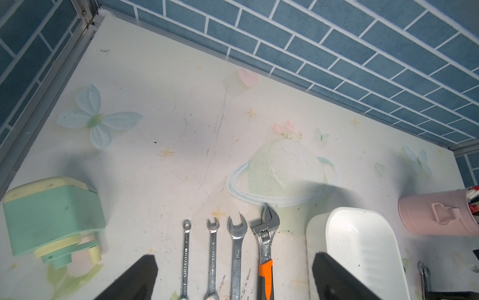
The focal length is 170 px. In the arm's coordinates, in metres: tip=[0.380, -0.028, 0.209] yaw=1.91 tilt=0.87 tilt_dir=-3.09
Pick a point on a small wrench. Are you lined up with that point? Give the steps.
Small wrench: pixel (187, 225)
Where the gripper would land, going straight down: (195, 236)
Gap right in the image ~ -0.015 m
Gap up in the image ~ 0.016 m
Image right, in the arm's axes = (cos(yaw), sin(yaw)) = (cos(1.91), sin(1.91)) = (-0.333, 0.943)
Image up, in the arm's axes = (-sin(yaw), cos(yaw)) = (-0.943, -0.333)
Move = gap right * image right + gap up * image up = -0.015 * (-0.333, 0.943) + 0.016 * (-0.943, -0.333) = (-0.010, -0.019) m
New position = tip + move = (0.380, -0.028) + (-0.010, -0.019) = (0.370, -0.047) m
Length of the move = sqrt((-0.010)**2 + (-0.019)**2) = 0.021 m
Lined up (within 0.02 m)? 0.021 >= 0.02, so no
